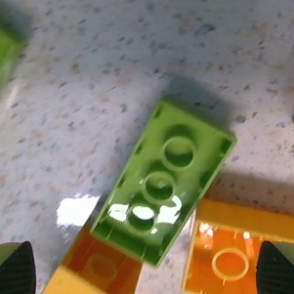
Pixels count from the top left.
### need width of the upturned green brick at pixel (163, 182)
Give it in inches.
1.2 inches.

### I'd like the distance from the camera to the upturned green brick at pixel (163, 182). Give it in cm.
15.0 centimetres.

